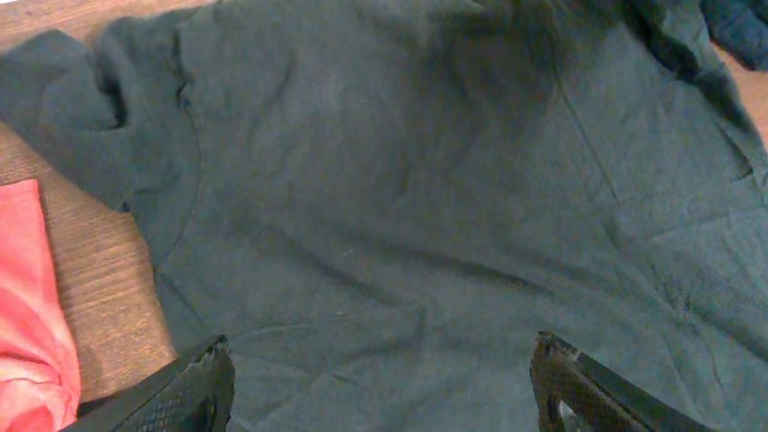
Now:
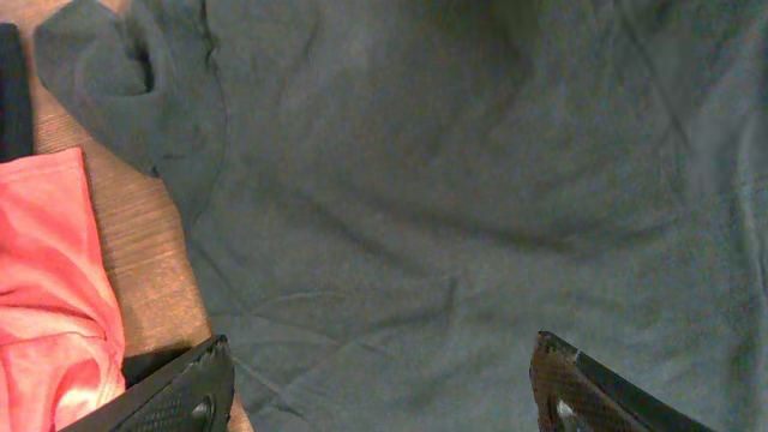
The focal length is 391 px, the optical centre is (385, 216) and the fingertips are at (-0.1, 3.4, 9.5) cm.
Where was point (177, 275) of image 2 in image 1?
[142, 312]
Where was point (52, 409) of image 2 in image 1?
out of view
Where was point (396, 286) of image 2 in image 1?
[368, 316]
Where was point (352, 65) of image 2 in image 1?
[323, 107]
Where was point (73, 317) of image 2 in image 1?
[22, 362]
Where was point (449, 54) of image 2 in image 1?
[413, 101]
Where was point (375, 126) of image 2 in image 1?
[346, 164]
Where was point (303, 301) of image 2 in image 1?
[276, 335]
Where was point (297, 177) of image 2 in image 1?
[270, 211]
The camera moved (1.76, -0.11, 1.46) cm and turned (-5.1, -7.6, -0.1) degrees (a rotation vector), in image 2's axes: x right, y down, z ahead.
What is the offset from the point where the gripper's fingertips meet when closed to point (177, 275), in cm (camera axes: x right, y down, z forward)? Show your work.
In image 1: (142, 312)
Lens distortion: small
Without the rotation = (142, 312) rotated by (5.1, 7.6, 0.1) degrees = (212, 270)
Disparity in x = 212 - 177 = 35 px
Pixels from centre = 212 - 385 = -173 px
Depth = (focal length * move right - pixels from centre * move ahead) / disparity = (391 * 1.76 - (-173) * 1.46) / 35 = (688.16 - (-252.58)) / 35 = 940.74 / 35 = 26.9 cm
Right of the camera ~ -14.5 cm
Down from the camera ~ 4.1 cm
Offset = (right, down, depth) - fingertips = (-14.5, 4.1, 26.9) - (-0.1, 3.4, 9.5) = (-14.4, 0.7, 17.4) cm
Between the fingers? no
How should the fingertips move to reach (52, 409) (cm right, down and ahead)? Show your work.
In image 1: out of view, so can't triangulate
Estimated depth ~ 23.6 cm
Right of the camera ~ -20.4 cm
Down from the camera ~ 11.8 cm
Offset = (right, down, depth) - fingertips = (-20.4, 11.8, 23.6) - (-0.1, 3.4, 9.5) = (-20.3, 8.4, 14.1) cm
Between the fingers? no
